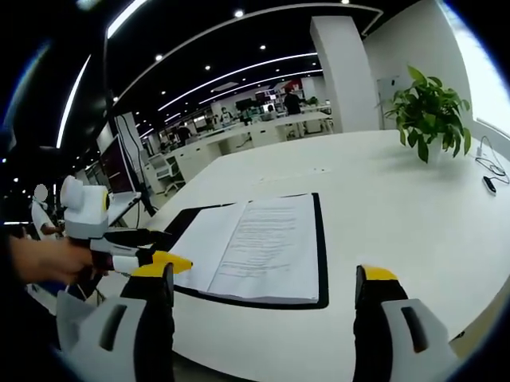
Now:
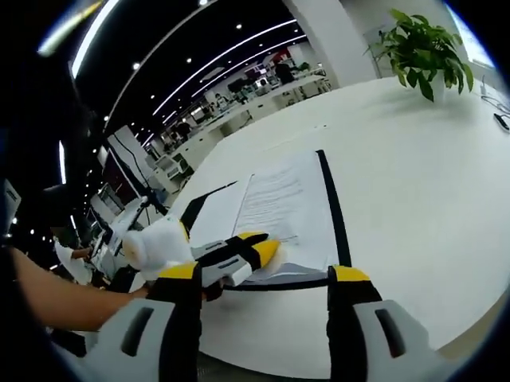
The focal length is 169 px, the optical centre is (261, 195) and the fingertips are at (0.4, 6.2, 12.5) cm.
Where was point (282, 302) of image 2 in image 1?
[263, 318]
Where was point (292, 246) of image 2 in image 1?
[279, 274]
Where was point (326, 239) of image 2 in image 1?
[309, 275]
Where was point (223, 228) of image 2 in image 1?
[215, 244]
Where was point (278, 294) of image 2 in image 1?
[260, 311]
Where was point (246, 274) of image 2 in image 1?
[231, 291]
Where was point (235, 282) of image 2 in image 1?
[219, 295]
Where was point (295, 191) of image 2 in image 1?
[287, 227]
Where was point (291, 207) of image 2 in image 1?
[281, 240]
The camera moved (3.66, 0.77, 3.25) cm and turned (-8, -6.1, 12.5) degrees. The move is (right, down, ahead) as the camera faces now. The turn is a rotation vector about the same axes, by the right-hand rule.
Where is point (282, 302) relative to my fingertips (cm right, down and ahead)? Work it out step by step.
Match in image 1: (263, 318)
Lens distortion: too large to triangulate
Estimated depth: about 18.2 cm
Right of the camera: about 2.6 cm
Down from the camera: about 13.5 cm
From the fingertips = (right, down, depth) - fingertips = (2.6, 13.5, 18.2) - (0.4, 6.2, 12.5) = (2.2, 7.3, 5.7) cm
Would the fingertips close on that exact spot? no
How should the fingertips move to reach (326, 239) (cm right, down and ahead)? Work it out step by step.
Match in image 1: (309, 275)
Lens distortion: too large to triangulate
Estimated depth: about 20.6 cm
Right of the camera: about 8.5 cm
Down from the camera: about 5.9 cm
From the fingertips = (right, down, depth) - fingertips = (8.5, 5.9, 20.6) - (0.4, 6.2, 12.5) = (8.1, -0.3, 8.1) cm
Would the fingertips close on that exact spot? no
